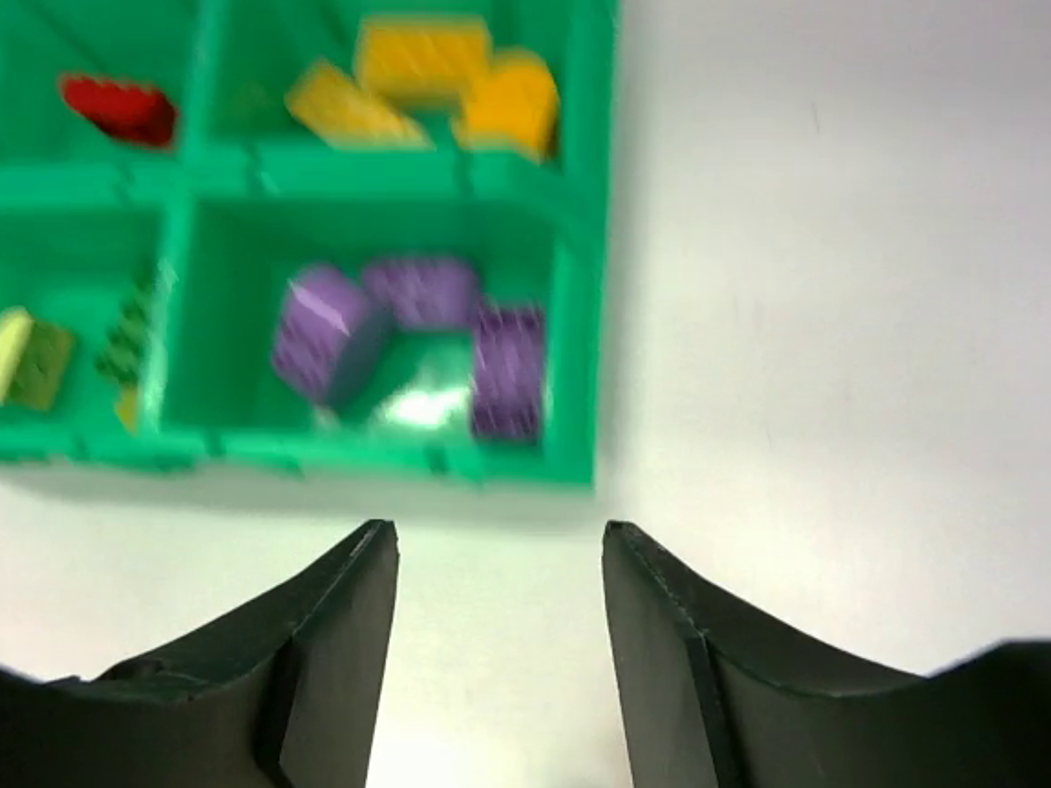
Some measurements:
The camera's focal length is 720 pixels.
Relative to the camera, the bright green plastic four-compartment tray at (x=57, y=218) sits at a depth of thirty-three centimetres.
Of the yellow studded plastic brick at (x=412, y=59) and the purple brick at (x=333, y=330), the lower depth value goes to the purple brick.
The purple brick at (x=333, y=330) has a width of five centimetres.
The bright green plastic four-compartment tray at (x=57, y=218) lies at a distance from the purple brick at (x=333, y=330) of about fifteen centimetres.
